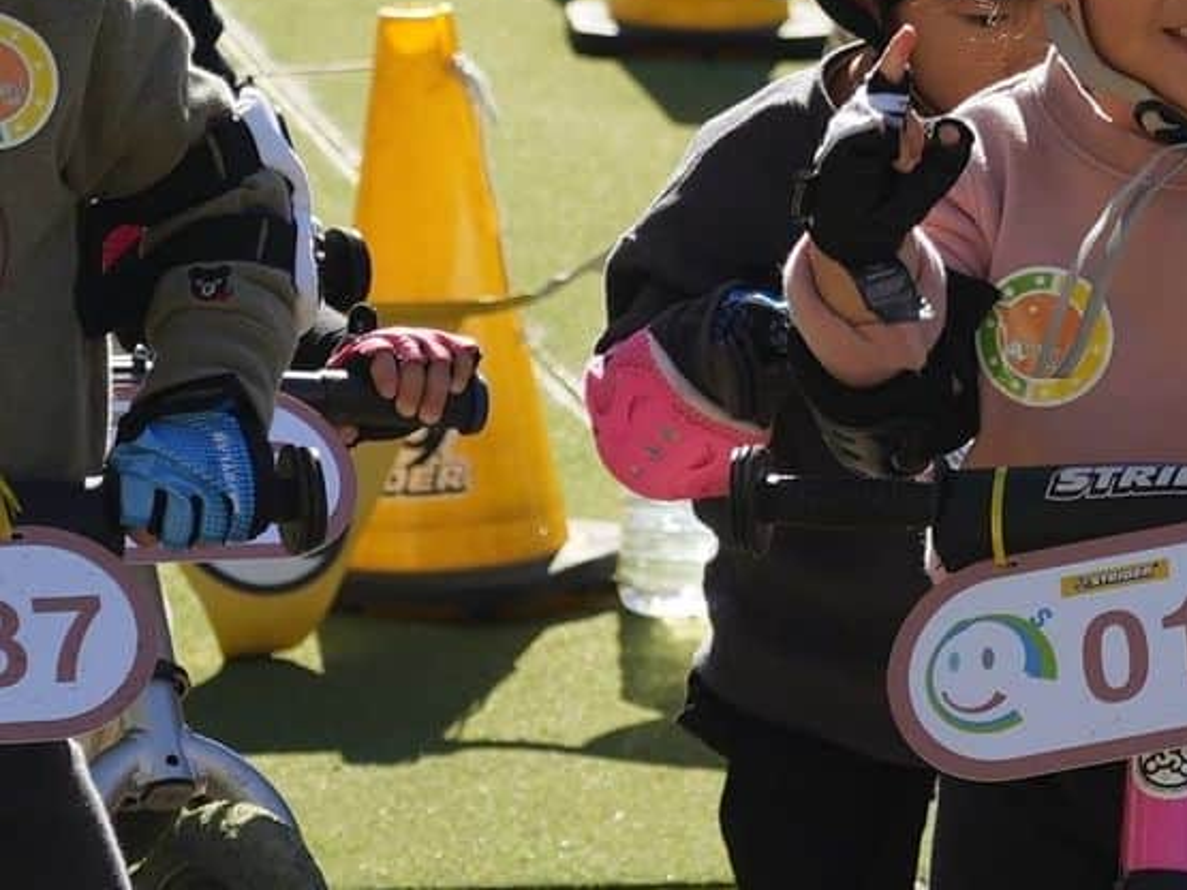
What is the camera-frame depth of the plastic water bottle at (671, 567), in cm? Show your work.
Opposite edges: (665, 501), (665, 621)
Actual span across the line of sight: about 16.6 cm
Span in the image = 621 - 501 = 120 px
Focal length: about 8200 px
Distance = focal length * actual span / span in the image = 8200 * 16.6 / 120 = 1134.3 cm
